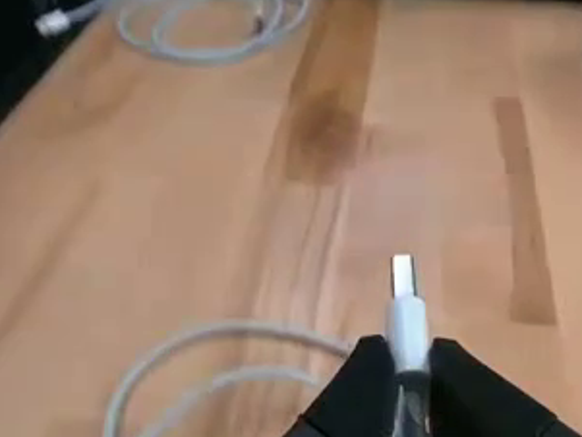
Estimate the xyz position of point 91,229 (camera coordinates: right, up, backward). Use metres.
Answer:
(-0.091, -0.005, -0.303)

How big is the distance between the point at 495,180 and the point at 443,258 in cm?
6.4

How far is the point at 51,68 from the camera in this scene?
42.0cm

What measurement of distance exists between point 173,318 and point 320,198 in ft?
0.310

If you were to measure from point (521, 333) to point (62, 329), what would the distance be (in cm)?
18.3

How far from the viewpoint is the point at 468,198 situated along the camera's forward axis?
30.3cm

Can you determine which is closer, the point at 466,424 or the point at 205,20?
the point at 466,424

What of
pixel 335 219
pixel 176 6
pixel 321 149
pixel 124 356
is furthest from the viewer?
pixel 176 6

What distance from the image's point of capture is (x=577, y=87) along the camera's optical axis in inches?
14.64

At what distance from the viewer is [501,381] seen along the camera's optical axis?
8.3 centimetres

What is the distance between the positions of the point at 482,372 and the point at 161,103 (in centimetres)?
32.5

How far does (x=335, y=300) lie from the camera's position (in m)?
0.260

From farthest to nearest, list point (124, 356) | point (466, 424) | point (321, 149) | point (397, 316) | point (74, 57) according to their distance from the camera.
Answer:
point (74, 57), point (321, 149), point (124, 356), point (397, 316), point (466, 424)

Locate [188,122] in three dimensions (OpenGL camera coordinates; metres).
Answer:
(-0.056, 0.053, -0.367)

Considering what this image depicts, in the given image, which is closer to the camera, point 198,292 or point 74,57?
point 198,292

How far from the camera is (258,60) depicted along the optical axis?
415 mm

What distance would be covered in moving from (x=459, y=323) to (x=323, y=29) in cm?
26.6

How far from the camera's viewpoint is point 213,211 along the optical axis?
308 millimetres

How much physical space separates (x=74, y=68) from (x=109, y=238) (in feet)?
0.549

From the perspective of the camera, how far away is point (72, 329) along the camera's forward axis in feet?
0.849

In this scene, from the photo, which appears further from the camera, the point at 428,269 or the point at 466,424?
the point at 428,269

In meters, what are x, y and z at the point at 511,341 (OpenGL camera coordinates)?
(0.087, -0.048, -0.237)

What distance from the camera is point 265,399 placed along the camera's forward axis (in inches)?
8.95
